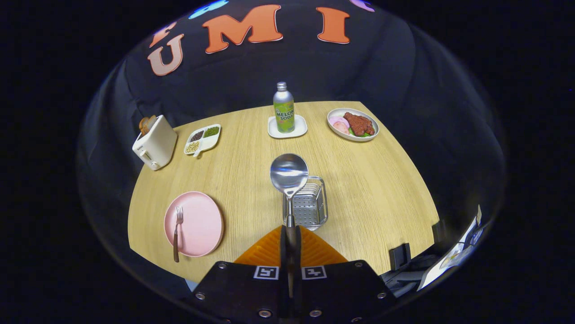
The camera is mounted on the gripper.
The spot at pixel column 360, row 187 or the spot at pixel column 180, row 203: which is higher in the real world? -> The spot at pixel column 180, row 203.
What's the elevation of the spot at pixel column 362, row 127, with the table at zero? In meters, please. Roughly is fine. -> 0.03 m.
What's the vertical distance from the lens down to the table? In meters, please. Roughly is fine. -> 0.31 m.
